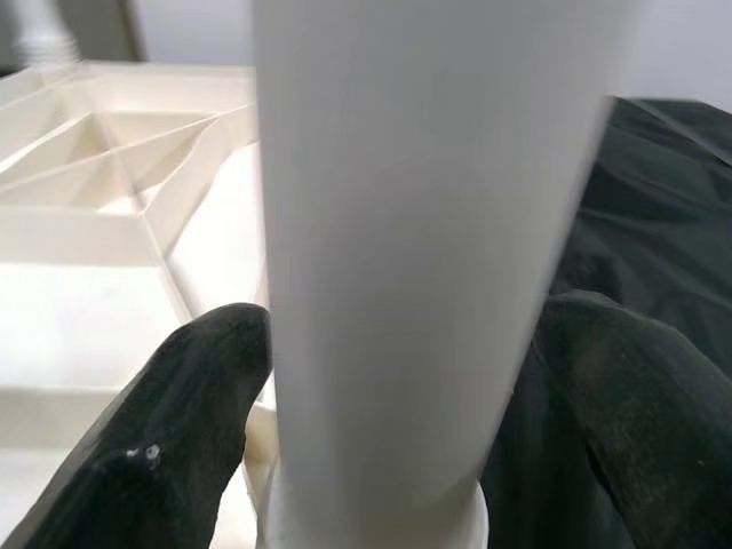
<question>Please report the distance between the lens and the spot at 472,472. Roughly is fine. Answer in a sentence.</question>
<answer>The spot at 472,472 sits 3 in from the camera.</answer>
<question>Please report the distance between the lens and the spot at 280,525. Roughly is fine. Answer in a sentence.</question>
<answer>The spot at 280,525 sits 3 in from the camera.</answer>
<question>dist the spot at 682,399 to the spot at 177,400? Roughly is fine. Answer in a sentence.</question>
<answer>In the real scene, the spot at 682,399 and the spot at 177,400 are separated by 3 in, point to point.</answer>
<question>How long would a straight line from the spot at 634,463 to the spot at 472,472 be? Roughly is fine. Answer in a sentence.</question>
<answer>The straight-line distance between the spot at 634,463 and the spot at 472,472 is 1 in.</answer>
